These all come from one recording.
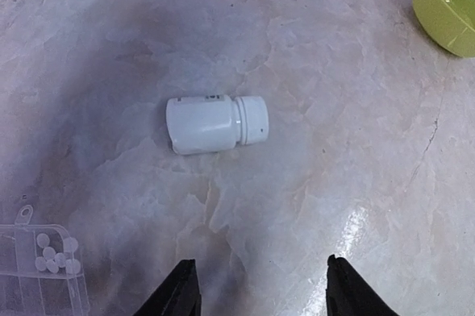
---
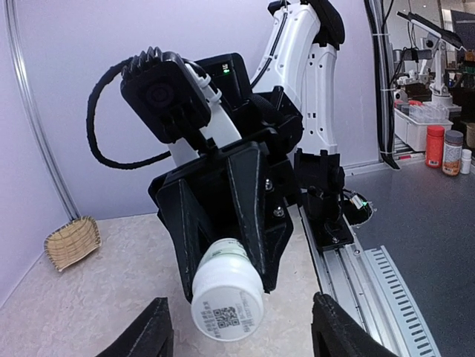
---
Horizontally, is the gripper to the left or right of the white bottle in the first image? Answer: Right
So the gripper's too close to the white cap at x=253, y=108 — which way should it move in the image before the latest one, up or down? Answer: Down
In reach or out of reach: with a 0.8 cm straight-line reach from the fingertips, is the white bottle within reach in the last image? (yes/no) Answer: No
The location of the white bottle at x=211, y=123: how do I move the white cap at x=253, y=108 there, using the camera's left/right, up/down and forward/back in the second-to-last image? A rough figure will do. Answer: Left: 2 cm, then down: 1 cm, then back: 1 cm
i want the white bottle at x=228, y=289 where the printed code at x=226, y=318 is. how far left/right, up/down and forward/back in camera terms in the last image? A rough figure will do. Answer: Left: 0 cm, then down: 1 cm, then forward: 0 cm
